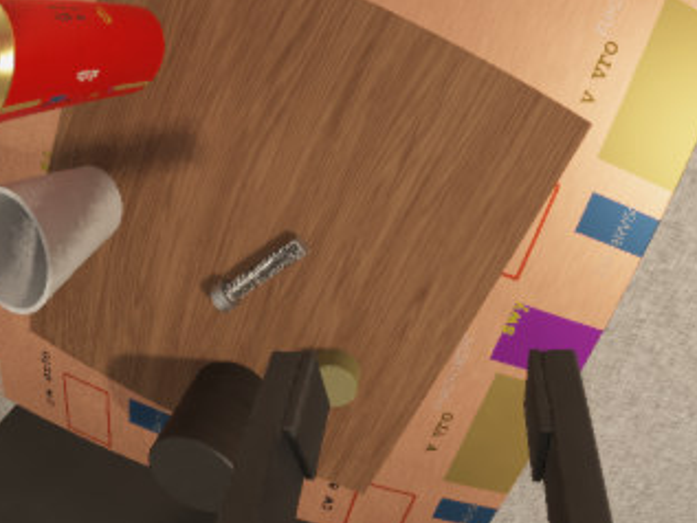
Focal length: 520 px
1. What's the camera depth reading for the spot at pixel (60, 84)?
20.0cm
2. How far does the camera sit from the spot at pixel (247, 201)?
30.8cm
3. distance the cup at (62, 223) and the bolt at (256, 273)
11.8cm
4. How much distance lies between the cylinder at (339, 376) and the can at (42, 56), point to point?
24.0cm
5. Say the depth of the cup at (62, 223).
25.4cm
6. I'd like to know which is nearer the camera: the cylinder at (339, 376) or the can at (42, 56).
The can
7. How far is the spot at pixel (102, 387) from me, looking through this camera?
38.7cm
